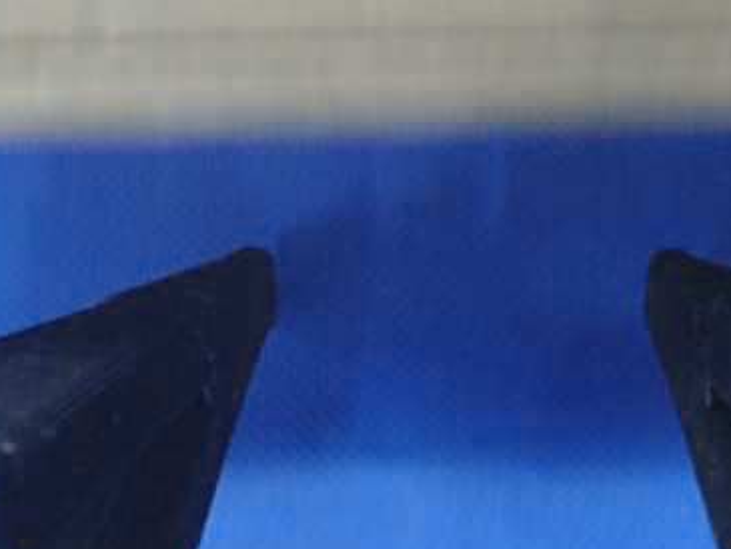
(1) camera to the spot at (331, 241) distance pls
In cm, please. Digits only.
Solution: 17.1
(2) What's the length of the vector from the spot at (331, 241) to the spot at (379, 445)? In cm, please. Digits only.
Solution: 2.9
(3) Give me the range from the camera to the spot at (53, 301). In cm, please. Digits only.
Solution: 17.3
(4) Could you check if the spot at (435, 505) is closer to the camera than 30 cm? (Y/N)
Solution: Y
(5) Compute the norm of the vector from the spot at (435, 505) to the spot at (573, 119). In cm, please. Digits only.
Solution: 5.6
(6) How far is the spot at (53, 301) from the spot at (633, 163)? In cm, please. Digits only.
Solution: 7.8
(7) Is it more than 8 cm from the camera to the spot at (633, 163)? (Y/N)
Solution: Y
